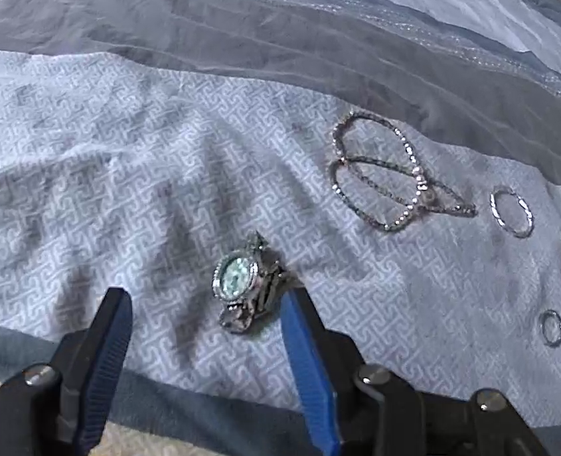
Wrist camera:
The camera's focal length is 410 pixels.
The depth of the surface at (522, 393) is 16.7 centimetres.
Weighing the surface at (338, 46) against the surface at (172, 444) for camera distance, the nearer is the surface at (172, 444).
Between the surface at (522, 393) and the surface at (96, 97), the distance is 27.9 centimetres.
